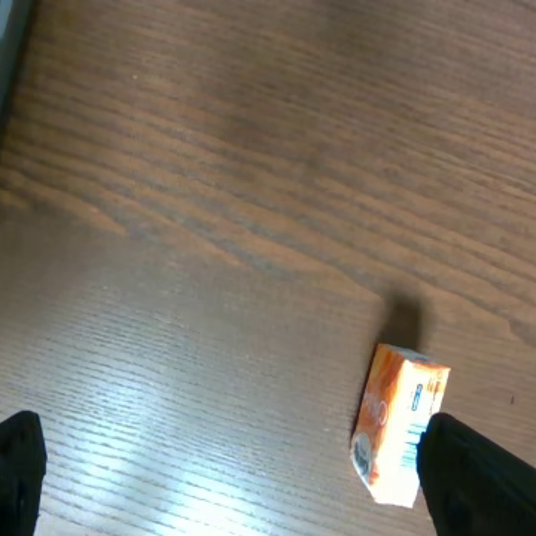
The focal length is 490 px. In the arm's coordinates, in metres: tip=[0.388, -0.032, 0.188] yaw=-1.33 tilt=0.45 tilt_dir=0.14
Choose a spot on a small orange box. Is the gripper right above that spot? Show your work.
Small orange box: at (405, 387)
Where the gripper would land: (210, 322)
Offset right in the image ~ 0.098 m
Offset up in the image ~ -0.027 m
Image right, in the arm's axes = (cos(yaw), sin(yaw)) = (cos(-1.33), sin(-1.33)) = (0.238, -0.971)
Image up, in the arm's axes = (-sin(yaw), cos(yaw)) = (0.971, 0.238)
Move = offset right * image right + offset up * image up = 0.098 * (0.238, -0.971) + (-0.027) * (0.971, 0.238) = (-0.003, -0.102) m
New position = tip + move = (0.388, -0.032) + (-0.003, -0.102) = (0.385, -0.134) m
Distance to move = sqrt((-0.003)**2 + (-0.102)**2) = 0.102 m
Lined up (within 0.02 m)? 0.102 >= 0.02, so no
